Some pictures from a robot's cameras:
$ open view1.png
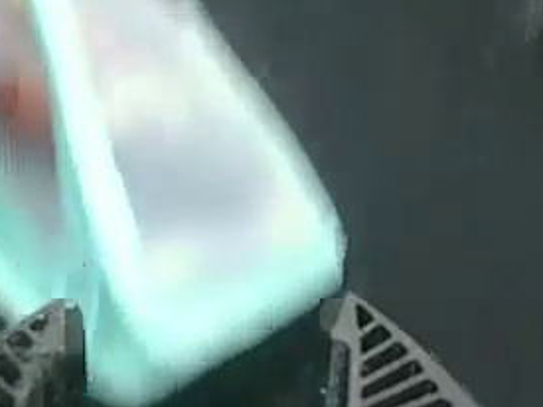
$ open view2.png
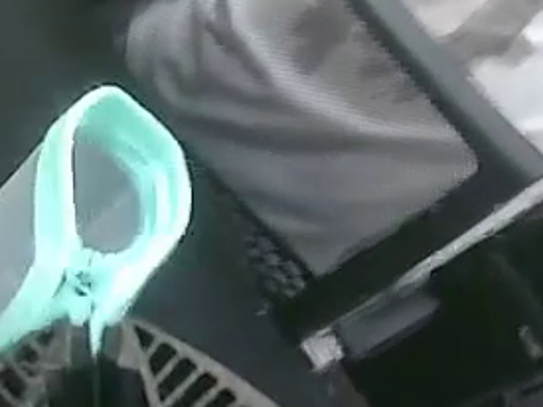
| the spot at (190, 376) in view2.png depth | 4.3 inches |
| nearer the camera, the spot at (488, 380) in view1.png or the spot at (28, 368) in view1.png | the spot at (28, 368) in view1.png |
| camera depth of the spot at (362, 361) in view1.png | 4.6 inches |
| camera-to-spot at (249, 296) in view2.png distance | 20.9 inches |
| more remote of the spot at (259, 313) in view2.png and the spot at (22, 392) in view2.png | the spot at (259, 313) in view2.png |
